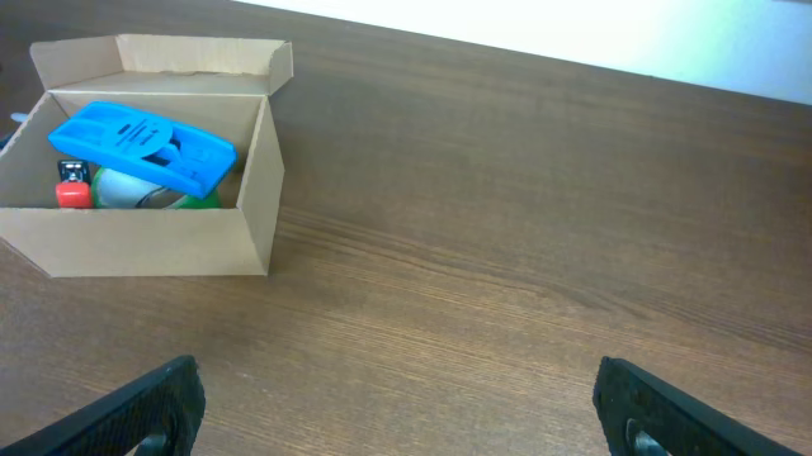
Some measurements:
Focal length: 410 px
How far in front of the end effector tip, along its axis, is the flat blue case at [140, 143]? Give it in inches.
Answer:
10.0 inches.
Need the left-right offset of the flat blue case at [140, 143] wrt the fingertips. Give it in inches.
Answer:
Left by 8.4 inches.
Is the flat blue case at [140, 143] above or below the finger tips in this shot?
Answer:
Above.
